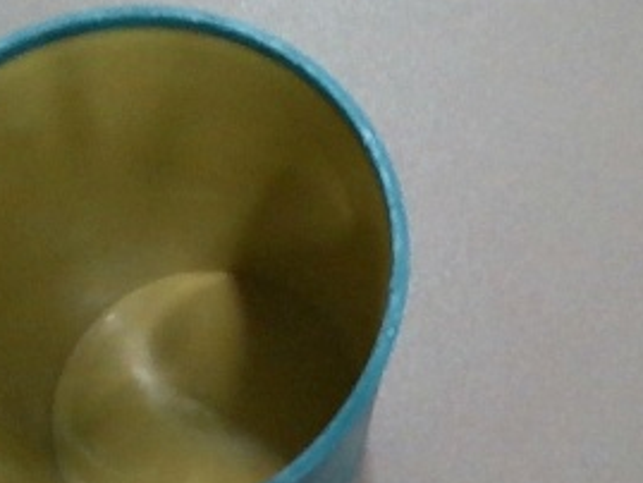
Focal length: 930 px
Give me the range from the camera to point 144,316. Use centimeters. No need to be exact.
About 22 cm from the camera.

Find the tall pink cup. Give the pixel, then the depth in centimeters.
I don't see any tall pink cup in this image.

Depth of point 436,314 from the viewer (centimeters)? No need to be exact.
23 cm from the camera.

